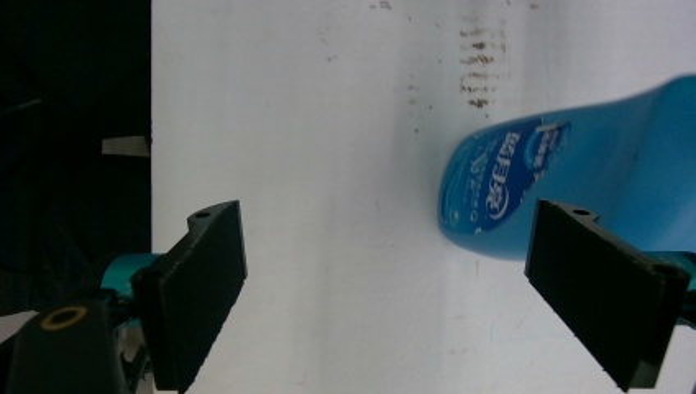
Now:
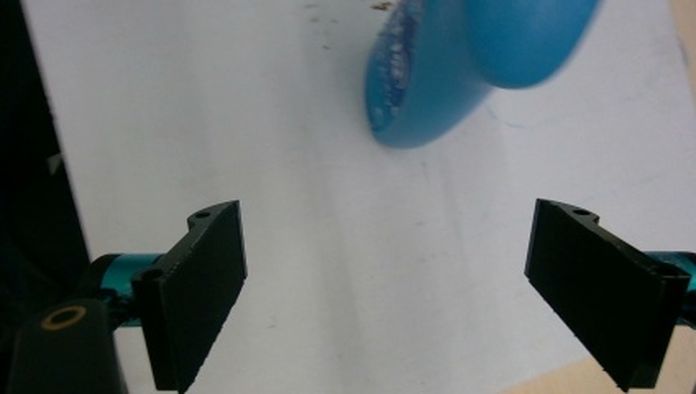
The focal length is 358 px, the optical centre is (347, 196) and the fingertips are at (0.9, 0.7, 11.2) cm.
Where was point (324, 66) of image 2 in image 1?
[409, 148]
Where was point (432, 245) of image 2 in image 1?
[465, 340]
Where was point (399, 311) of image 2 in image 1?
out of view
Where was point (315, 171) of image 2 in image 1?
[377, 247]
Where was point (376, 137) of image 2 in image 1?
[444, 230]
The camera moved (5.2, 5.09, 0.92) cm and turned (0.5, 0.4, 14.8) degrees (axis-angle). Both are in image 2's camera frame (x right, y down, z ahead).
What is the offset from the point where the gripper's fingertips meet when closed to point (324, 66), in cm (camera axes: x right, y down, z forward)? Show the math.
Match in image 1: (409, 148)
Lens distortion: small
With the camera's turn undone = (409, 148) rotated by (-0.5, -0.4, -14.8) degrees = (393, 137)
Shift in y = 137 − 66 = 71 px
Pixels from centre = 137 − 196 = -59 px
Depth = (focal length × move down − pixels from centre × move ahead) ÷ shift = (358 × 5.09 − (-59) × 0.92) ÷ 71 = (1822.22 − (-54.28)) ÷ 71 = 1876.5 ÷ 71 = 26.4 cm
Right of the camera = (x − centre x) × depth ÷ focal length = (324 − 347) × 26.4 ÷ 358 = -1.7 cm
Down from the camera = (y − centre y) × depth ÷ focal length = (66 − 196) × 26.4 ÷ 358 = -9.6 cm
Offset = (right, down, depth) − fingertips = (-1.7, -9.6, 26.4) − (0.9, 0.7, 11.2) = (-2.6, -10.3, 15.2) cm
Would closing now pinch that exact spot? no
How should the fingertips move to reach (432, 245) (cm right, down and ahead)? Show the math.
Match in image 1: (465, 340)
Lens distortion: small
With the camera's turn undone = (465, 340) rotated by (-0.5, -0.4, -14.8) degrees = (496, 309)
Shift in x = 496 − 432 = 64 px
Pixels from centre = 496 − 347 = 149 px
Depth = (focal length × move right − pixels from centre × move ahead) ÷ shift = (358 × 5.2 − 149 × 0.92) ÷ 64 = (1861.6 − 137.08) ÷ 64 = 1724.52 ÷ 64 = 26.9 cm
Right of the camera = (x − centre x) × depth ÷ focal length = (432 − 347) × 26.9 ÷ 358 = 6.4 cm
Down from the camera = (y − centre y) × depth ÷ focal length = (245 − 196) × 26.9 ÷ 358 = 3.7 cm
Offset = (right, down, depth) − fingertips = (6.4, 3.7, 26.9) − (0.9, 0.7, 11.2) = (5.5, 3.0, 15.7) cm
Would closing now pinch that exact spot? no
